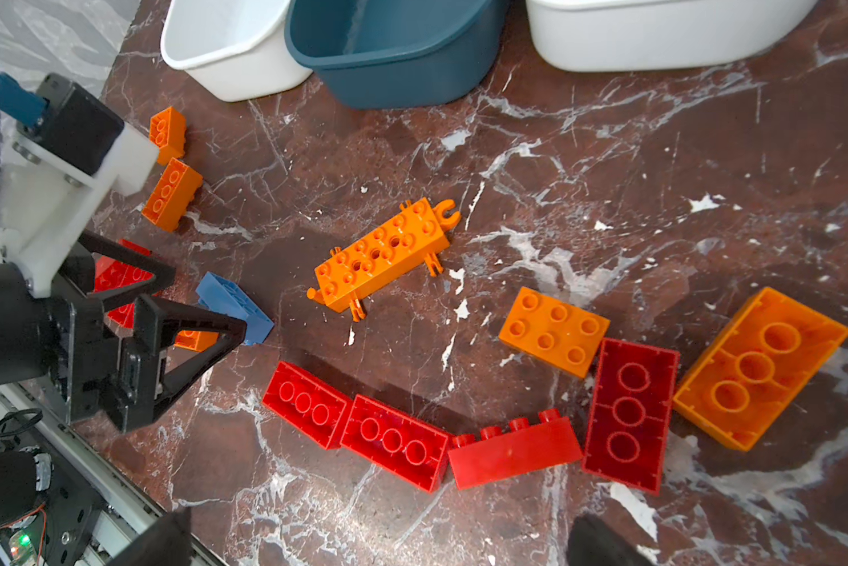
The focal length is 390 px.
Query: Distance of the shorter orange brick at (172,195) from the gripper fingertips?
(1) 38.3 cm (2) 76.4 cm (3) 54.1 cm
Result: 1
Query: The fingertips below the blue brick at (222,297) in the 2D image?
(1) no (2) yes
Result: 2
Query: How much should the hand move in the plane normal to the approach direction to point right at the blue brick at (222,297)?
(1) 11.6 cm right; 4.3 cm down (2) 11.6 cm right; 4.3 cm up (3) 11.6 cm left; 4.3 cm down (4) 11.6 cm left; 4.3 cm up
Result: 3
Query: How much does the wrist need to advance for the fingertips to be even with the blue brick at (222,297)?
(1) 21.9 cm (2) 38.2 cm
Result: 1
